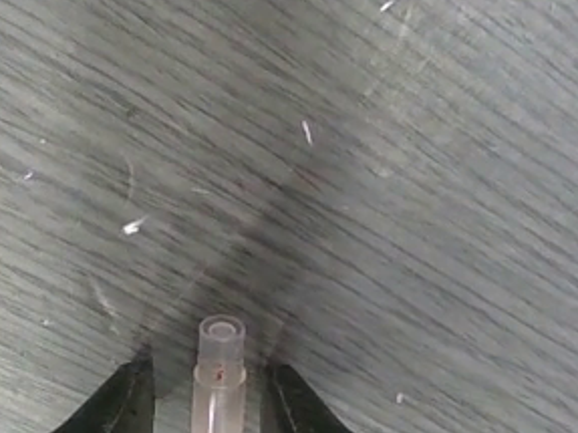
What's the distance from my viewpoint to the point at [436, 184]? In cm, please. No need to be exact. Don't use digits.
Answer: Thirteen centimetres
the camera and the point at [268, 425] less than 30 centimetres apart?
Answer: Yes
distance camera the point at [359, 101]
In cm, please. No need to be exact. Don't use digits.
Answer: Twelve centimetres
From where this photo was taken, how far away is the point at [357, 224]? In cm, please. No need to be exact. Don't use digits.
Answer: Thirteen centimetres
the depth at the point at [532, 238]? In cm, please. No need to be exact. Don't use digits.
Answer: Fourteen centimetres
